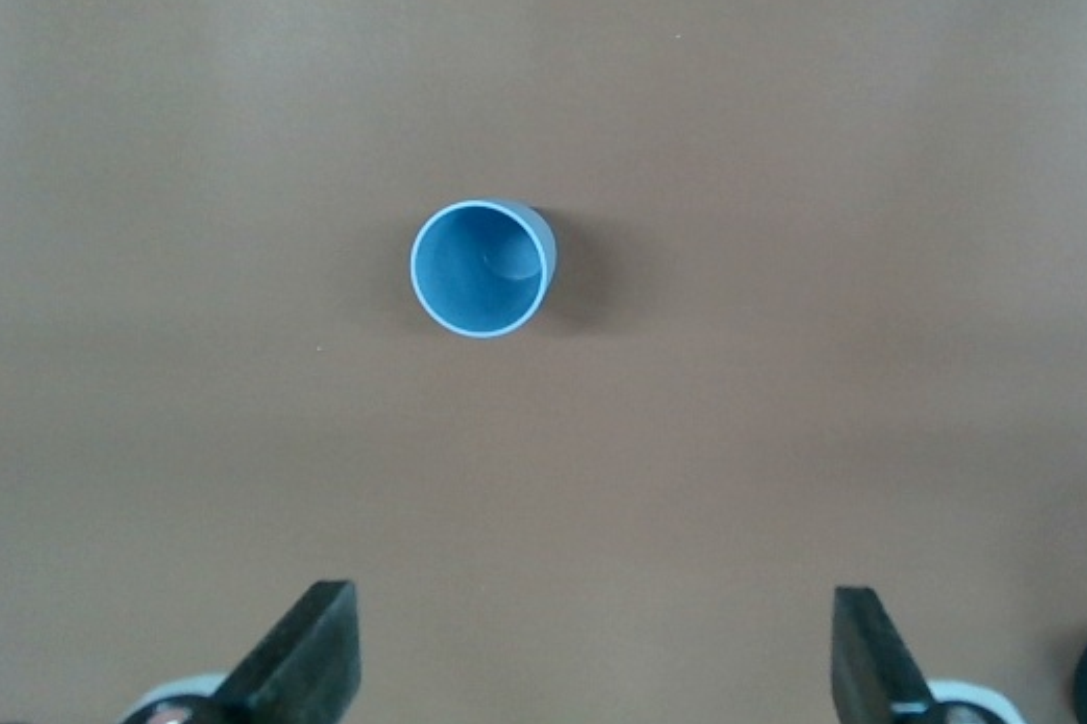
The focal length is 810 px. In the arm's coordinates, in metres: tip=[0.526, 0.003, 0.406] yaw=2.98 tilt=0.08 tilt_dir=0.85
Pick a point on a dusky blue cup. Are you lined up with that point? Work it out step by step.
Dusky blue cup: at (487, 255)
Going straight down, the gripper lands at: (660, 288)
Offset right in the picture ≈ -0.119 m
Offset up in the picture ≈ 0.025 m
Picture right, in the arm's axes = (cos(yaw), sin(yaw)) = (cos(2.98), sin(2.98)) = (-0.987, 0.161)
Picture up, in the arm's axes = (-sin(yaw), cos(yaw)) = (-0.161, -0.987)
Move = offset right * picture right + offset up * picture up = -0.119 * (-0.987, 0.161) + 0.025 * (-0.161, -0.987) = (0.113, -0.044) m
Target = tip + move = (0.526, 0.003) + (0.113, -0.044) = (0.639, -0.041) m
Length of the move = sqrt(0.113^2 + (-0.044)^2) = 0.121 m
Lined up (within 0.02 m)? 0.121 >= 0.02, so no
